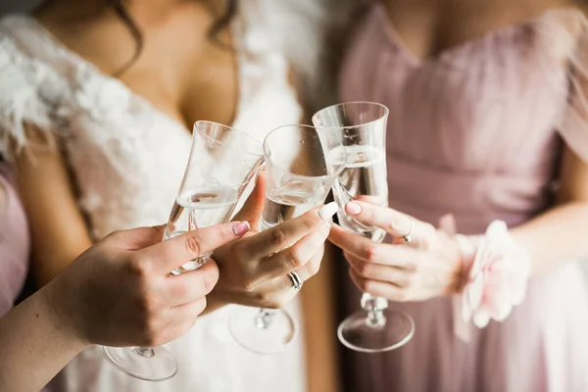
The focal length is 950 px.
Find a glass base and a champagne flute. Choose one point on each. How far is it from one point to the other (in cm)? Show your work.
Glass base: at (376, 331), depth ≈ 81.1 cm
Champagne flute: at (192, 212), depth ≈ 65.3 cm
Difference in the image plane ≈ 17.5 cm
Depth difference = 81.1 - 65.3 = 15.8 cm
Total distance = sqrt(difference in the image plane^2 + depth difference^2) = sqrt(17.5^2 + 15.8^2) = 23.6 cm
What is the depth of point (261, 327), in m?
0.80
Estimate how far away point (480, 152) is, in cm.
82.1
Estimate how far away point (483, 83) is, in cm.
80.6
